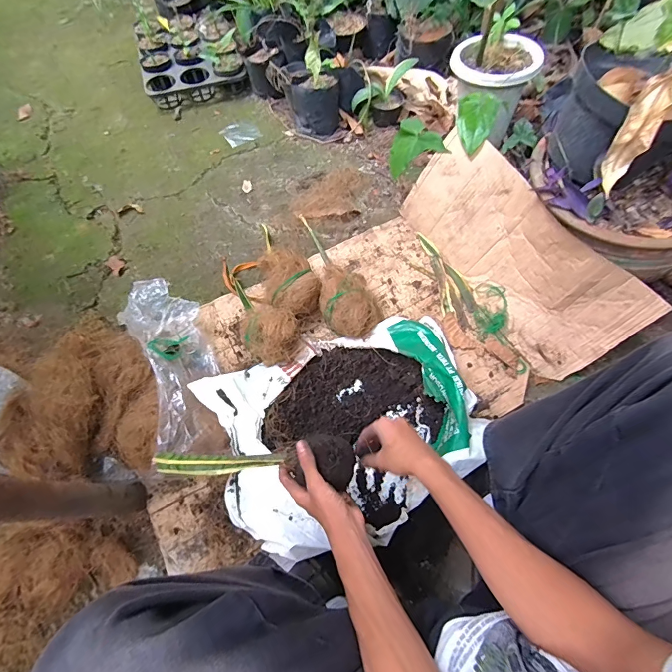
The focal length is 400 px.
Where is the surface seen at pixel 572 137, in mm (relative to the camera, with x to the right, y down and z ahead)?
(399, -336, 662)

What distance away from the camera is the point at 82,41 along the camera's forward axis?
1503 mm

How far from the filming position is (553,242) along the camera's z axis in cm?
72.4

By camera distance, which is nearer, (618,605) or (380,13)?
(618,605)

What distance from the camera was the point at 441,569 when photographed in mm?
623

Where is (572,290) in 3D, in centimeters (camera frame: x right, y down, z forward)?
(44.3, -8.6, 73.6)

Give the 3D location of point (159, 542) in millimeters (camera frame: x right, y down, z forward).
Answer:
(-298, 348, 671)

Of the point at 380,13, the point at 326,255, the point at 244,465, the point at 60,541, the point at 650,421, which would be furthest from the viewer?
the point at 380,13

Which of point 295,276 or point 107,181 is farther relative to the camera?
point 107,181

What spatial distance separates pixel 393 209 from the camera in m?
0.997

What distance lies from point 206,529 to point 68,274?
70.2 cm

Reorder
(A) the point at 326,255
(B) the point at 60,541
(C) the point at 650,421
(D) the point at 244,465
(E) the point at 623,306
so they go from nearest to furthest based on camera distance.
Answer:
(C) the point at 650,421 → (D) the point at 244,465 → (B) the point at 60,541 → (E) the point at 623,306 → (A) the point at 326,255

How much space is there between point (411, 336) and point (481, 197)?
33.0 cm

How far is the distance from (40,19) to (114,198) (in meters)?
1.191

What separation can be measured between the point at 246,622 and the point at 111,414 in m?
0.534

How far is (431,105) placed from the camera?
1.138 metres

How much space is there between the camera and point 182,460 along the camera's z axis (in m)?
0.532

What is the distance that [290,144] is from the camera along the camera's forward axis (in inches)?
45.24

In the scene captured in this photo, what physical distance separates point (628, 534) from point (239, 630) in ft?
1.048

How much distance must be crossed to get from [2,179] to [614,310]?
1.561 meters

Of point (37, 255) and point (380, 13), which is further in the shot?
point (380, 13)

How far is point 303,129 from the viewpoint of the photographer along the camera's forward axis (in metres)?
1.168

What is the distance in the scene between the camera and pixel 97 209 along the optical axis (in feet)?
3.489
